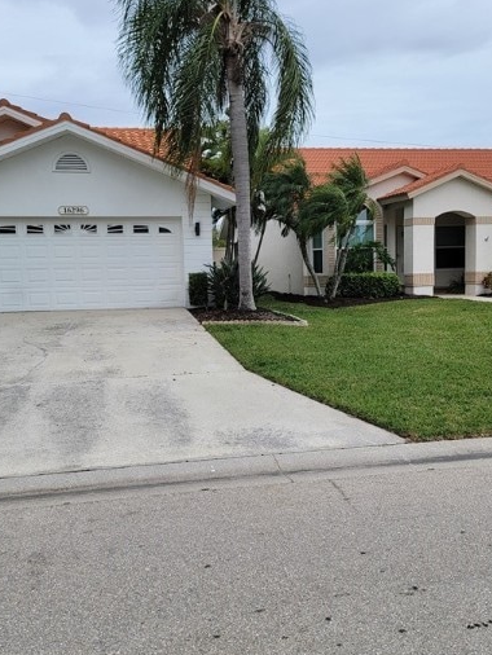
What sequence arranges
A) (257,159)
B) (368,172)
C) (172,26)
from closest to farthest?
(172,26), (257,159), (368,172)

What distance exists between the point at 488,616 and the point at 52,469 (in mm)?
3551

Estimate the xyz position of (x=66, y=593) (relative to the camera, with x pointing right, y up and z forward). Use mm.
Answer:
(-931, -1381, 3216)

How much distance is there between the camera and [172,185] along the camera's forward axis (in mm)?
15316

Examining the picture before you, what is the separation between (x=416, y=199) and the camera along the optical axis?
18991 mm

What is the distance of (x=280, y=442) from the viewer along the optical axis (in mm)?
5724

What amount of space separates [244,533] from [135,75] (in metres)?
10.7

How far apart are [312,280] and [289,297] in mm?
881

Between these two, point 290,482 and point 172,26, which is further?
point 172,26

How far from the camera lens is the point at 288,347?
32.2 ft

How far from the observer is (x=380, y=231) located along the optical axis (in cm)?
2094

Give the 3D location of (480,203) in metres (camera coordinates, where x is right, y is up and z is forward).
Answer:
(7.37, 3.88, 19.27)

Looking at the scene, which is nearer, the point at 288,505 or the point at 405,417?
the point at 288,505

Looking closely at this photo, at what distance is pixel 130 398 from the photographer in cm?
725

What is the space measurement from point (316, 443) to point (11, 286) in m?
11.3

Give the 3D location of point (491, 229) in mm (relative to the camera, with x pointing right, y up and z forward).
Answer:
(7718, 3079, 19324)

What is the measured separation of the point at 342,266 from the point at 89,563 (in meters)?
14.3

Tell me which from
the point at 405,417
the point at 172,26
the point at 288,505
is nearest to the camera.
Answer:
the point at 288,505

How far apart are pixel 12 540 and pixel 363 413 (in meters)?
3.68

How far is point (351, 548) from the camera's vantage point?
362cm

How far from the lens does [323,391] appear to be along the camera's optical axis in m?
7.21

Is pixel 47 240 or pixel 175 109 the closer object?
pixel 175 109

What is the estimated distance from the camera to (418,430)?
19.0 feet
